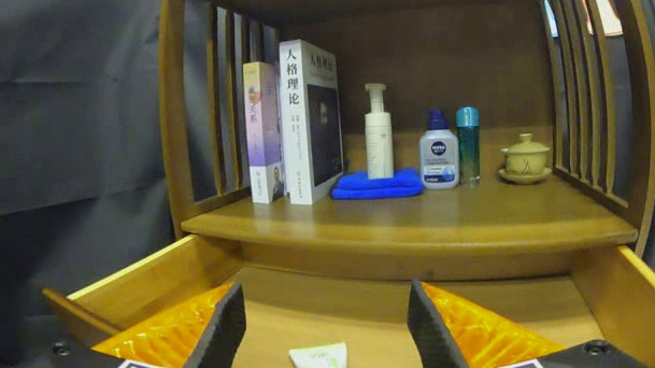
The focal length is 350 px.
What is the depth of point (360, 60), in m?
0.68
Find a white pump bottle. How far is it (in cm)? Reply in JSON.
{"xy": [375, 119], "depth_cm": 57.2}
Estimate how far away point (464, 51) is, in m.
0.61
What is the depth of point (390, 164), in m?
0.57
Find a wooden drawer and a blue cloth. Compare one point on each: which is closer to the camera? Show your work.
Wooden drawer: pixel (606, 299), depth ≈ 25.5 cm
Blue cloth: pixel (356, 186), depth ≈ 52.2 cm
Comparison: 25.5 < 52.2
Closer to the camera: wooden drawer
